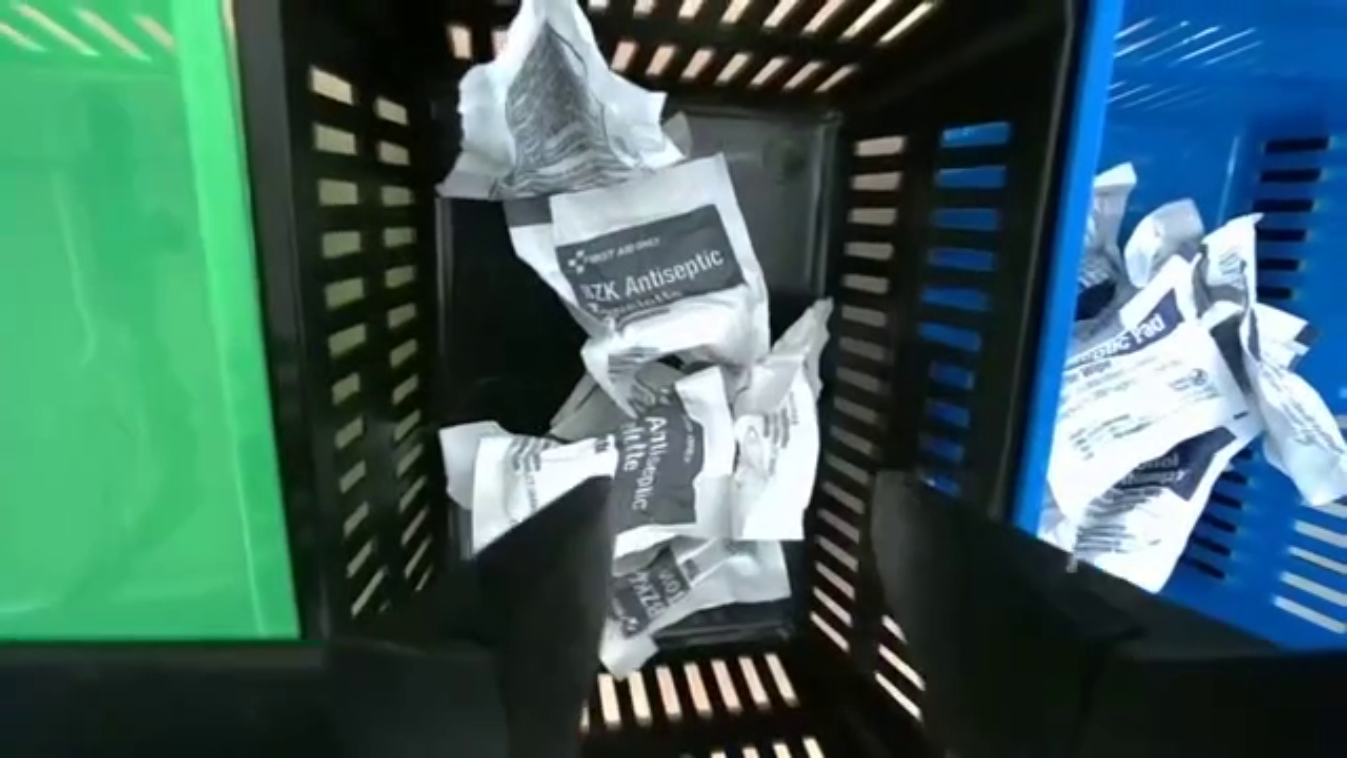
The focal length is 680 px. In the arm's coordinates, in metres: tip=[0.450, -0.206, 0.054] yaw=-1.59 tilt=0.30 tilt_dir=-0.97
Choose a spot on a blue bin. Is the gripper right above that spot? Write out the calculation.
Blue bin: at (1179, 127)
Where the gripper would land: (706, 458)
Gap right in the image ≈ 0.123 m
Gap up in the image ≈ 0.069 m
Image right, in the arm's axes = (cos(yaw), sin(yaw)) = (cos(-1.59), sin(-1.59)) = (-0.019, -1.000)
Image up, in the arm's axes = (-sin(yaw), cos(yaw)) = (1.000, -0.019)
Move = gap right * image right + gap up * image up = 0.123 * (-0.019, -1.000) + 0.069 * (1.000, -0.019) = (0.067, -0.124) m
New position = tip + move = (0.450, -0.206) + (0.067, -0.124) = (0.517, -0.330) m
Length of the move = sqrt(0.067^2 + (-0.124)^2) = 0.141 m
Lined up (within 0.02 m)? 0.141 >= 0.02, so no
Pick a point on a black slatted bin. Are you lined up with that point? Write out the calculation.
Black slatted bin: at (360, 316)
Where the gripper would land: (706, 458)
Gap right in the image ≈ -0.058 m
Gap up in the image ≈ 0.029 m
Image right, in the arm's axes = (cos(yaw), sin(yaw)) = (cos(-1.59), sin(-1.59)) = (-0.019, -1.000)
Image up, in the arm's axes = (-sin(yaw), cos(yaw)) = (1.000, -0.019)
Move = gap right * image right + gap up * image up = -0.058 * (-0.019, -1.000) + 0.029 * (1.000, -0.019) = (0.030, 0.057) m
New position = tip + move = (0.450, -0.206) + (0.030, 0.057) = (0.480, -0.149) m
Length of the move = sqrt(0.030^2 + 0.057^2) = 0.064 m
Lined up (within 0.02 m)? 0.064 >= 0.02, so no
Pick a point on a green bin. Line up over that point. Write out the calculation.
Green bin: at (127, 316)
Where the gripper would land: (706, 458)
Gap right in the image ≈ -0.104 m
Gap up in the image ≈ 0.027 m
Image right, in the arm's axes = (cos(yaw), sin(yaw)) = (cos(-1.59), sin(-1.59)) = (-0.019, -1.000)
Image up, in the arm's axes = (-sin(yaw), cos(yaw)) = (1.000, -0.019)
Move = gap right * image right + gap up * image up = -0.104 * (-0.019, -1.000) + 0.027 * (1.000, -0.019) = (0.029, 0.103) m
New position = tip + move = (0.450, -0.206) + (0.029, 0.103) = (0.479, -0.103) m
Length of the move = sqrt(0.029^2 + 0.103^2) = 0.107 m
Lined up already (within 0.02 m)? 0.107 >= 0.02, so no
